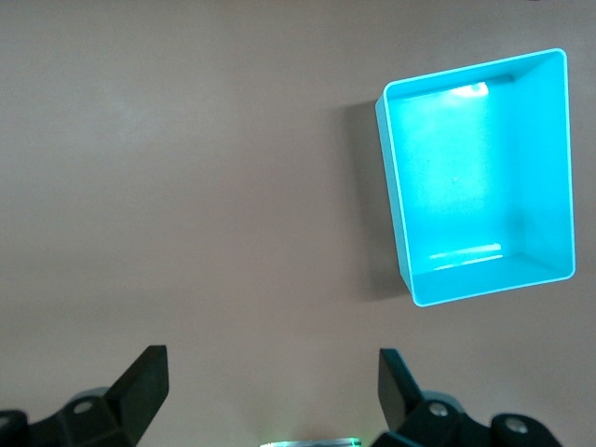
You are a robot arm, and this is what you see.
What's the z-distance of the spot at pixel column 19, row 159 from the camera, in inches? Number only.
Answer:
22.8
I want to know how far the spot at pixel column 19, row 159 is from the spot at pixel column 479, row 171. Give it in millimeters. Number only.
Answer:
749
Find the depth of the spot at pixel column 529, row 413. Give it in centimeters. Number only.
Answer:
67.9
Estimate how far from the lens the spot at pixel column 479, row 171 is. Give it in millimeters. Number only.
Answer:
587
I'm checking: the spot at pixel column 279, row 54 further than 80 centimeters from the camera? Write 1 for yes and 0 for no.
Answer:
0
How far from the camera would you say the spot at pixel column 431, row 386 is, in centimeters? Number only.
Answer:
66.7
